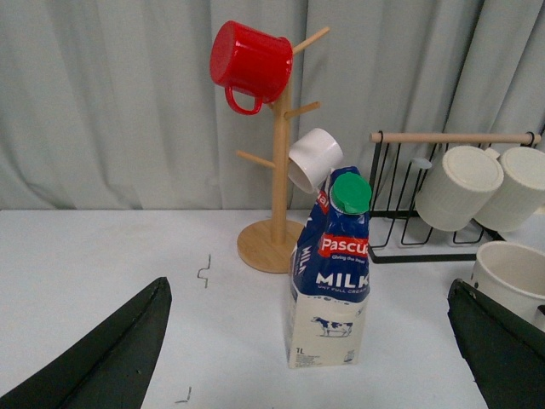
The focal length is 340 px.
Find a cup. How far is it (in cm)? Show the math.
Pixel: (250, 60)
Edge pixels: (235, 110), (260, 32)
Apparent size = √((260 - 235)² + (110 - 32)²) = 82 px
Physical size ≈ 8.4 cm
Depth = focal length · physical size / apparent size = 340 · 8.4 / 82 = 34.8 cm
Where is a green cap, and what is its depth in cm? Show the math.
Pixel: (351, 192)
Edge pixels: (331, 193), (371, 193)
Apparent size = 371 - 331 = 40 px
Physical size ≈ 3.1 cm
Depth = focal length · physical size / apparent size = 340 · 3.1 / 40 = 26.4 cm
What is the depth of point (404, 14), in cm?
44.6
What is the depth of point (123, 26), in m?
0.422
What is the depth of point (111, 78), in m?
0.457
